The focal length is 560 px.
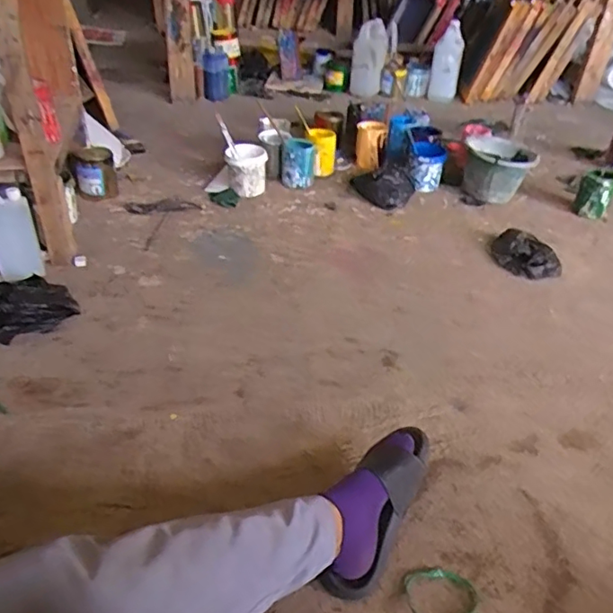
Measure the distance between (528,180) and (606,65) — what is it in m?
0.90

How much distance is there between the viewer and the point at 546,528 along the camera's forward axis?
878 millimetres

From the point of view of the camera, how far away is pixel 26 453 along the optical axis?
3.202 feet

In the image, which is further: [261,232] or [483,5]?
[483,5]

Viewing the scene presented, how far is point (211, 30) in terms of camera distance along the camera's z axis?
2149 mm

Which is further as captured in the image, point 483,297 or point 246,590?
point 483,297

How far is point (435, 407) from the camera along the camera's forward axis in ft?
3.54

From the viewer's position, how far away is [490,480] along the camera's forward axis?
3.136 feet

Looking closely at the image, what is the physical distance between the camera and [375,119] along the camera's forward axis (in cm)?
186.1

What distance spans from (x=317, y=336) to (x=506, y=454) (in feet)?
1.48

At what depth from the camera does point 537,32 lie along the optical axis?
2228 mm

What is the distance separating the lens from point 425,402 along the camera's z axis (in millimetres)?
1086

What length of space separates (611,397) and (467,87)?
1.64 meters

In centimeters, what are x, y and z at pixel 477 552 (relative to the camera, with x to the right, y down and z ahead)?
(26.0, 37.3, 84.8)

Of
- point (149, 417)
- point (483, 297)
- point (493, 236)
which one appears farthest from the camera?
point (493, 236)

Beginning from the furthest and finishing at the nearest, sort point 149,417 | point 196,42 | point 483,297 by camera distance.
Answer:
point 196,42, point 483,297, point 149,417

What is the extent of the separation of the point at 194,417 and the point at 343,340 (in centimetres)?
36.7

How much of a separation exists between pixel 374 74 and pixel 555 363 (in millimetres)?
1551

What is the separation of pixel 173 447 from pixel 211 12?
1753mm

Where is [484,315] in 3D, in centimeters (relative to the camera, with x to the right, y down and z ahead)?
(42.3, 2.0, 133.0)

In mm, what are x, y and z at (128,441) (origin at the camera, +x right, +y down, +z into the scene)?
(-311, 236, 995)

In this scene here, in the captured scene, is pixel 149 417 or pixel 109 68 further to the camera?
pixel 109 68

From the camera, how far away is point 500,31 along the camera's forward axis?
2216mm
